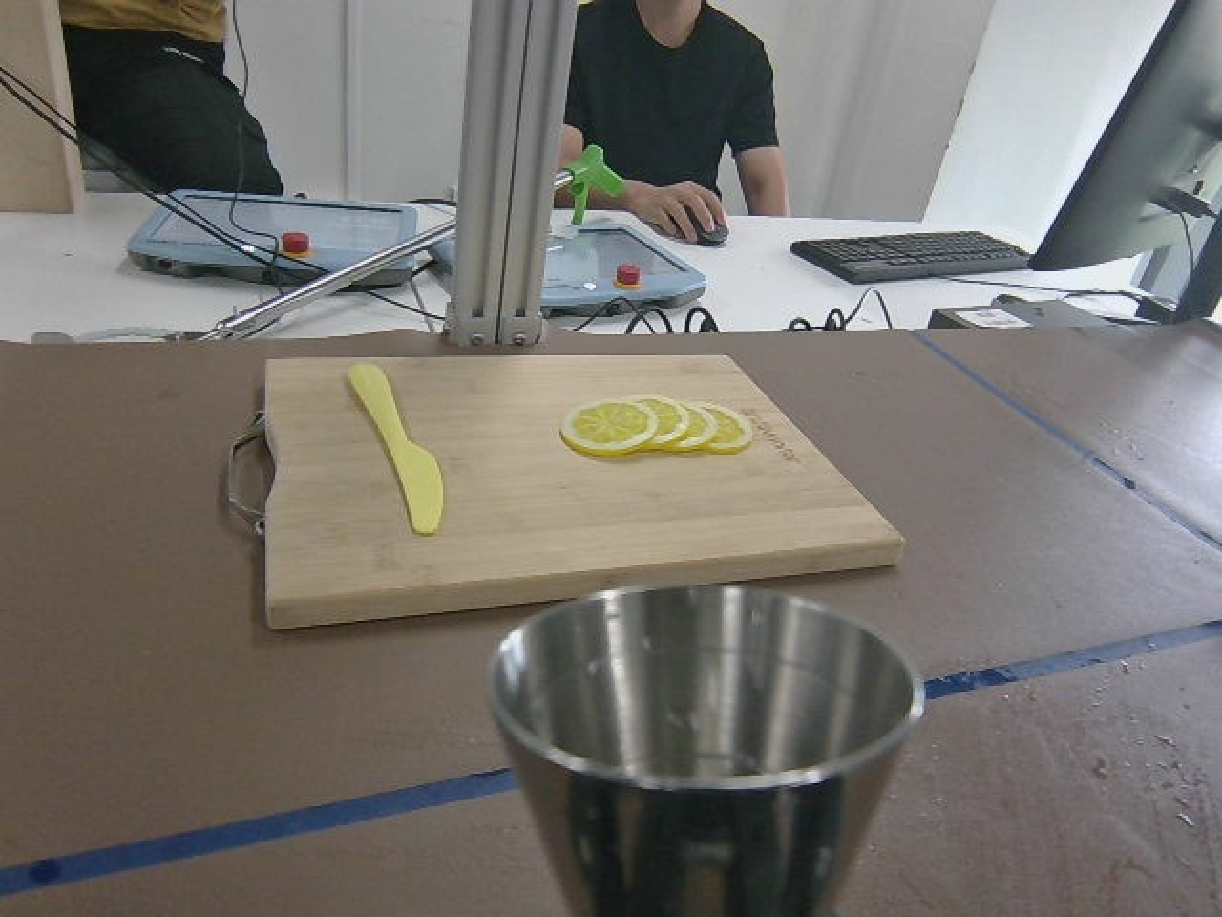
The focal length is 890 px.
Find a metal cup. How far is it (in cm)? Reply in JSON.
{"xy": [701, 736], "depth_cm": 13.8}
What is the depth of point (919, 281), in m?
0.925
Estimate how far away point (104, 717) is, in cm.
32.5
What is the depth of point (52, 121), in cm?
86.1
